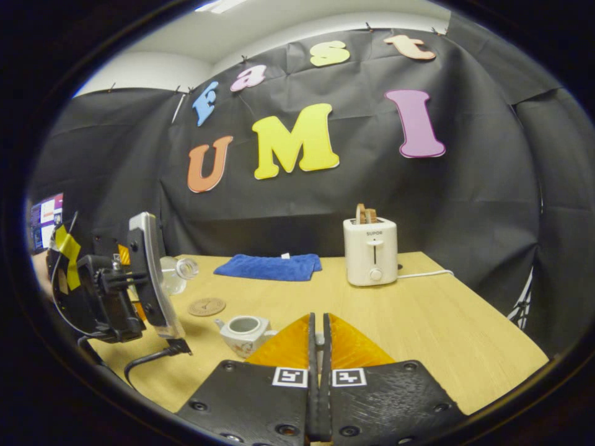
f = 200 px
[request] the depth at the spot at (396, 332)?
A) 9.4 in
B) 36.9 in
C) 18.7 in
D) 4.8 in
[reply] A) 9.4 in
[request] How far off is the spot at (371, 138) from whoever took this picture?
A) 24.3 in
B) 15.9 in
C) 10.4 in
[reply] A) 24.3 in
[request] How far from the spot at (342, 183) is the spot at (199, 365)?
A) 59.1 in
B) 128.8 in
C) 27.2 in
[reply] C) 27.2 in
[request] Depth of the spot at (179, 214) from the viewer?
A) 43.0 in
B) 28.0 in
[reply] A) 43.0 in
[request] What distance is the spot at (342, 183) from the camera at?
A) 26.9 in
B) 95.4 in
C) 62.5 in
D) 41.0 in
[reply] A) 26.9 in
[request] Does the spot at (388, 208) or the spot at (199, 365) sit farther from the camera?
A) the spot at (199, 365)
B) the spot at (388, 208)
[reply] B) the spot at (388, 208)
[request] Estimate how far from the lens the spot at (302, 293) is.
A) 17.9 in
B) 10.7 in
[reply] A) 17.9 in
